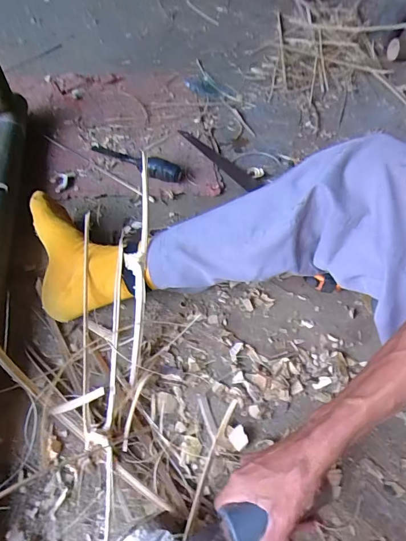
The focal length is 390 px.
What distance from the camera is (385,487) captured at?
0.443 metres

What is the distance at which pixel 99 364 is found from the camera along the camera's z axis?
0.508m

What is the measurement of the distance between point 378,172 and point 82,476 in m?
0.451

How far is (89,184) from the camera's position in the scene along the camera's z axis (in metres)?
0.734

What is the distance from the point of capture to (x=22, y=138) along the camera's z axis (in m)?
0.739

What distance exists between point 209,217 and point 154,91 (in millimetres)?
644

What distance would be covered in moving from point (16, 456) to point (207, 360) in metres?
0.247

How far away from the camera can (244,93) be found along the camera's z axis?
100.7cm

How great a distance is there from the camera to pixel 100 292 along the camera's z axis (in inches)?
20.28

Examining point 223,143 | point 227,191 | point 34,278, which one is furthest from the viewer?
point 223,143

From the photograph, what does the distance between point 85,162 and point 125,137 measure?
11.9 cm

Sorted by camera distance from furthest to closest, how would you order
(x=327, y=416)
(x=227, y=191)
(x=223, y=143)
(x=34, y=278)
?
(x=223, y=143) > (x=227, y=191) > (x=34, y=278) > (x=327, y=416)

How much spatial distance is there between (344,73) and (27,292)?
0.976 m

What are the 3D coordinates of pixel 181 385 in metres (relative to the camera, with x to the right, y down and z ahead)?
(-0.027, 0.147, 0.500)

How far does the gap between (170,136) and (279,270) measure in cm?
49.5

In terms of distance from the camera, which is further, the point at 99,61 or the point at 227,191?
the point at 99,61

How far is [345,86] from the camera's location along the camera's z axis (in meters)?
1.011

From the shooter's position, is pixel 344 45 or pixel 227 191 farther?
pixel 344 45

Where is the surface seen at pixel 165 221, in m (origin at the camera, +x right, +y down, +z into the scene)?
(-0.067, -0.087, 0.695)

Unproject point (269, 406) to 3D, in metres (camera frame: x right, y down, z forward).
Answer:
(0.083, 0.171, 0.492)

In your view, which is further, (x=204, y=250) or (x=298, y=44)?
(x=298, y=44)

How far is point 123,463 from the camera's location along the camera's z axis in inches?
16.98

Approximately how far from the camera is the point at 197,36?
134.4 cm
